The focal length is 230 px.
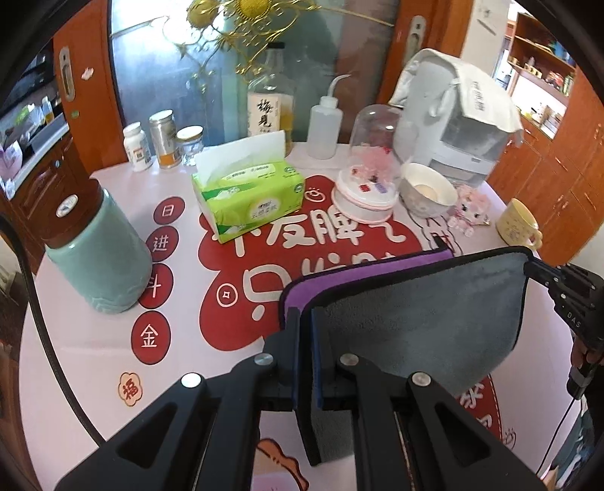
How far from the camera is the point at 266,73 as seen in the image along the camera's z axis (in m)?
0.317

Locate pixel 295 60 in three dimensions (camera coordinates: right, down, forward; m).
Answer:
(-0.010, -0.391, 0.345)

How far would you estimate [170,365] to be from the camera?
0.645ft

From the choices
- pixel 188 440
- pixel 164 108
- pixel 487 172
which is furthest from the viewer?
pixel 487 172

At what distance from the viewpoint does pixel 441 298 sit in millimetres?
173

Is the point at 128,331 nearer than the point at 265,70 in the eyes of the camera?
Yes

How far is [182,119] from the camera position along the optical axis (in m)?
0.392

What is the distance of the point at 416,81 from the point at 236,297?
52.1 cm

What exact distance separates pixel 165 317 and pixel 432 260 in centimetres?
36.8

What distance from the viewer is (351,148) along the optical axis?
288 mm

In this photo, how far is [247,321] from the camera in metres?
0.239

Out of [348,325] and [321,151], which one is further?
[321,151]

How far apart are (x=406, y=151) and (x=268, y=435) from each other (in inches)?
14.66

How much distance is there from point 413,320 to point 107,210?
0.287m

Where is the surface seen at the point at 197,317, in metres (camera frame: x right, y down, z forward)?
(-0.114, 0.069, 0.233)

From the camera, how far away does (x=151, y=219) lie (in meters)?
0.308

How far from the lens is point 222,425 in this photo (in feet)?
0.150
